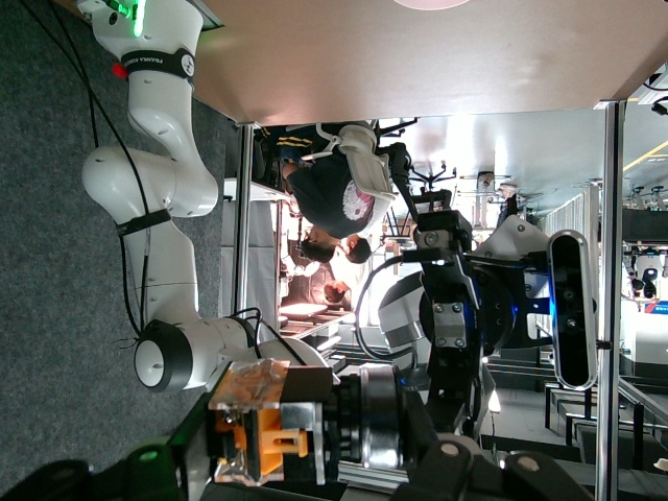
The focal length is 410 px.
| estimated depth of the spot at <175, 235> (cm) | 67.9 |
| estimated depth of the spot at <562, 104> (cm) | 121.0 |
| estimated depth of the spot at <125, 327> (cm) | 101.1 |
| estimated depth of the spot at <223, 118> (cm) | 146.9 |
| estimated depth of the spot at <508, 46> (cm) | 89.2 |
